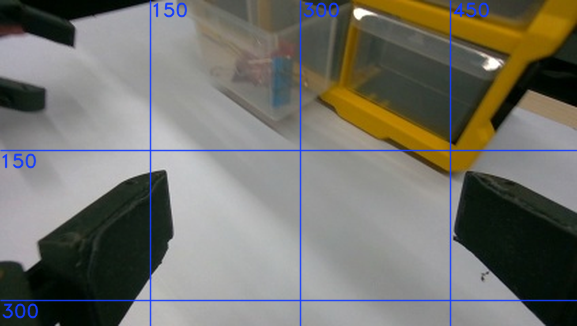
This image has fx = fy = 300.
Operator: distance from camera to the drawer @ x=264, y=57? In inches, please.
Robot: 8.4 inches
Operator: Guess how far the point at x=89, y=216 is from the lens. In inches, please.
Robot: 2.4 inches
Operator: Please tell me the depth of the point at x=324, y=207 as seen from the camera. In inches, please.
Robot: 9.0 inches
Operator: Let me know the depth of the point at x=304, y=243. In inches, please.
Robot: 8.2 inches
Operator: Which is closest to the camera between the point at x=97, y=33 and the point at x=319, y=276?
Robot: the point at x=319, y=276
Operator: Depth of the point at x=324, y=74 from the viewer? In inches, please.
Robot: 10.7 inches
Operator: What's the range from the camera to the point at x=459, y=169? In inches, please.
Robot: 9.3 inches
